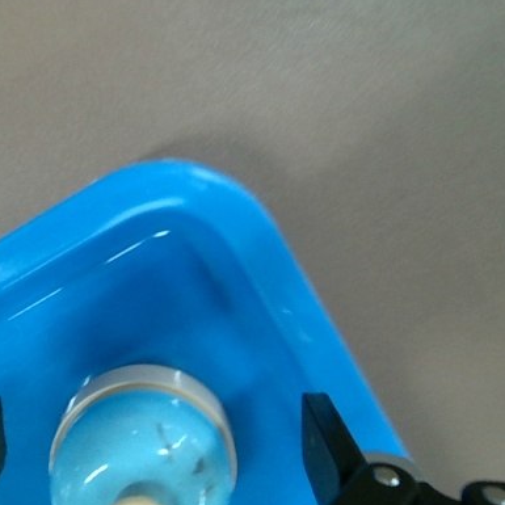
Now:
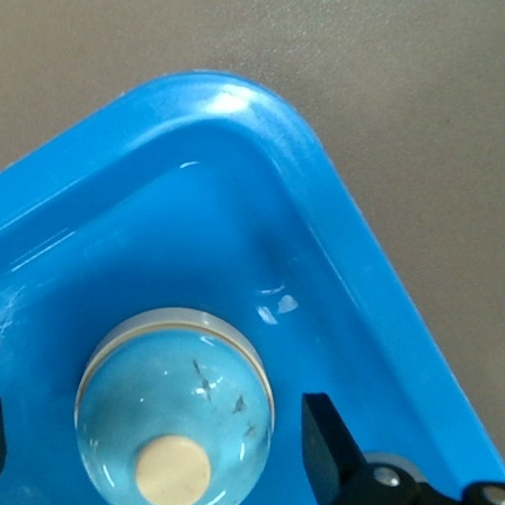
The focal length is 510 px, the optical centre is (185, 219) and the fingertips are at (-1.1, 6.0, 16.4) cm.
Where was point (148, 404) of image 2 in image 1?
[116, 463]
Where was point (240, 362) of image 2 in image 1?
[201, 421]
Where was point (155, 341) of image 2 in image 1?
[125, 401]
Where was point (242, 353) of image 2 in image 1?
[204, 410]
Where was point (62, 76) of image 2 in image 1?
[42, 149]
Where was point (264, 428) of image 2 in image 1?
[223, 485]
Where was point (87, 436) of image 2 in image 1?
[59, 485]
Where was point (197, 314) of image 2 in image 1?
[164, 371]
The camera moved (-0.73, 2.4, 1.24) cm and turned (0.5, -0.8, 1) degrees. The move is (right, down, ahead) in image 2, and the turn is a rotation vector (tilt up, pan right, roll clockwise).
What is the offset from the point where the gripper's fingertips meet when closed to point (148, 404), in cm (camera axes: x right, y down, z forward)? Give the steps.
In image 1: (116, 463)
Lens distortion: small
Without the rotation = (116, 463) rotated by (-0.5, 0.8, -1) degrees = (127, 469)
Shift in y = 469 − 404 = 65 px
Pixels from centre = 469 − 219 = 250 px
Depth = (focal length × move down − pixels from centre × move ahead) / shift = (510 × 2.4 − 250 × 1.24) / 65 = (1224 − 310) / 65 = 914 / 65 = 14.1 cm
Right of the camera = (x − centre x) × depth / focal length = (148 − 185) × 14.1 / 510 = -1.0 cm
Down from the camera = (y − centre y) × depth / focal length = (404 − 219) × 14.1 / 510 = 5.1 cm
From the fingertips = (right, down, depth) − fingertips = (-1.0, 5.1, 14.1) − (-1.1, 6.0, 16.4) = (0.1, -0.9, -2.3) cm
Would the fingertips close on that exact spot? maybe
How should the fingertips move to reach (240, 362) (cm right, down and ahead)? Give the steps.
In image 1: (201, 421)
Lens distortion: small
Without the rotation = (201, 421) rotated by (-0.5, 0.8, -1) degrees = (212, 426)
Shift in y = 426 − 362 = 64 px
Pixels from centre = 426 − 219 = 207 px
Depth = (focal length × move down − pixels from centre × move ahead) / shift = (510 × 2.4 − 207 × 1.24) / 64 = (1224 − 256.68) / 64 = 967.32 / 64 = 15.1 cm
Right of the camera = (x − centre x) × depth / focal length = (240 − 185) × 15.1 / 510 = 1.6 cm
Down from the camera = (y − centre y) × depth / focal length = (362 − 219) × 15.1 / 510 = 4.2 cm
From the fingertips = (right, down, depth) − fingertips = (1.6, 4.2, 15.1) − (-1.1, 6.0, 16.4) = (2.7, -1.8, -1.3) cm
Would the fingertips close on that exact spot? no
